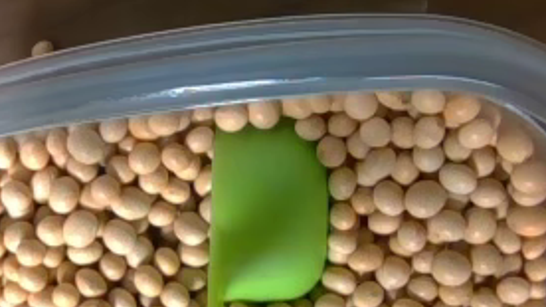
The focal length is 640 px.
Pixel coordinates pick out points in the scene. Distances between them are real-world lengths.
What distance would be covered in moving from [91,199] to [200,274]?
29 mm

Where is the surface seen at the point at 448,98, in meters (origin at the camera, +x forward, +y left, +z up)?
(0.128, -0.032, 0.010)

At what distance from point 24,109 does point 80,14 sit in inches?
2.91

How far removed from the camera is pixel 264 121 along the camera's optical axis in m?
0.134

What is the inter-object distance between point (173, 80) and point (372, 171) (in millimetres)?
47

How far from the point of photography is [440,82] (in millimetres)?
104

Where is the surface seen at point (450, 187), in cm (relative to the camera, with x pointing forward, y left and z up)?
(13.1, -3.3, -0.7)

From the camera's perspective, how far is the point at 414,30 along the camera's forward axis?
0.337ft

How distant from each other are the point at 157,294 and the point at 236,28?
6.2cm

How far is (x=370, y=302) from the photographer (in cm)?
13.9

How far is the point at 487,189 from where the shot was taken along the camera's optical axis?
0.130 meters

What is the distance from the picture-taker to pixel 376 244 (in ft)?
0.452

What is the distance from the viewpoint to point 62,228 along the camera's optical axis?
0.441 feet

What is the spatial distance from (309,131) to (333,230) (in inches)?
0.85

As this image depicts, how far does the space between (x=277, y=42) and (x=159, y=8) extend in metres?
0.078

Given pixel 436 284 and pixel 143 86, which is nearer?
pixel 143 86

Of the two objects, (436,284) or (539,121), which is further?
(436,284)

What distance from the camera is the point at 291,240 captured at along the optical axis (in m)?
0.134

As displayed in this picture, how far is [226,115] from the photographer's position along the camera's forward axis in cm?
13.2

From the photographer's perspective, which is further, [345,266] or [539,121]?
[345,266]

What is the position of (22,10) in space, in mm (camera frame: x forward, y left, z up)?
(178, 71, 41)
